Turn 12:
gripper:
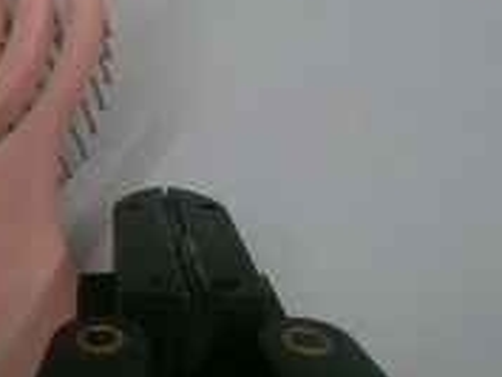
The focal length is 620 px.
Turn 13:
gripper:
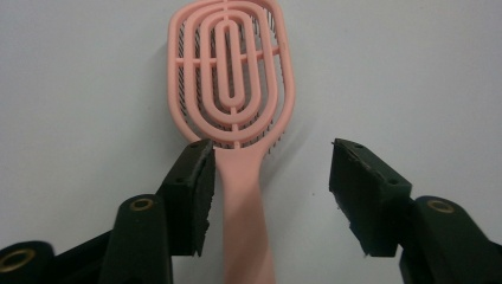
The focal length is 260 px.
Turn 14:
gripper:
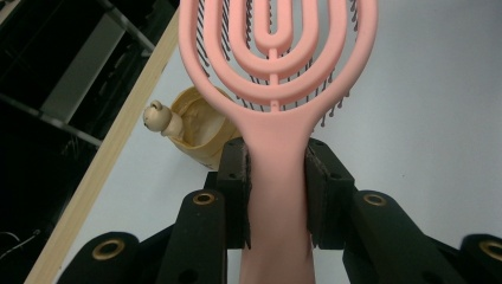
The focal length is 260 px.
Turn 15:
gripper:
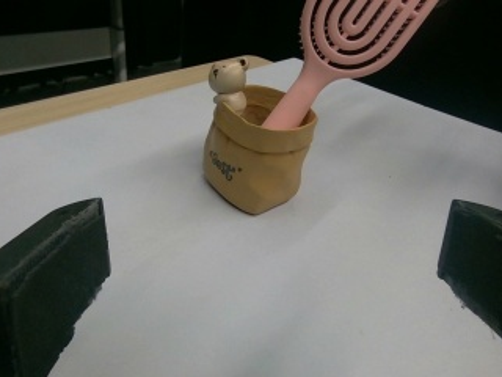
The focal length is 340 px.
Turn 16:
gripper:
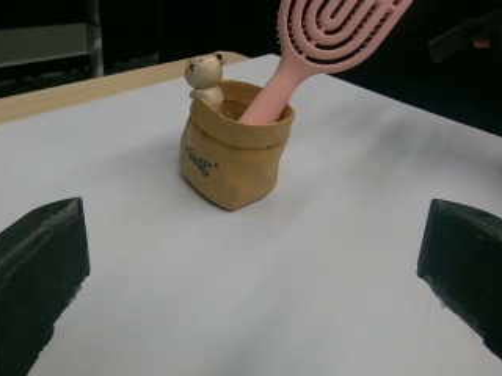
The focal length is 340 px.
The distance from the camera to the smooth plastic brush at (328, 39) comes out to 236 mm.
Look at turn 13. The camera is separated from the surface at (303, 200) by 166 mm.
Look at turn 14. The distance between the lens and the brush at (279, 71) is 94 mm.
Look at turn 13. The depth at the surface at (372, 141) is 180 mm.
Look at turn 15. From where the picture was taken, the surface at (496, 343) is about 217 mm away.
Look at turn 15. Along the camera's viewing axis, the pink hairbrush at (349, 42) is 229 mm out.
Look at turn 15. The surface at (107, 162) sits 297 mm from the camera.
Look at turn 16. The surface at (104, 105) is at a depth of 368 mm.
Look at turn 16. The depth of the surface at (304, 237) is 265 mm.
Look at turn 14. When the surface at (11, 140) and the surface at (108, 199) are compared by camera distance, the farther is the surface at (11, 140).
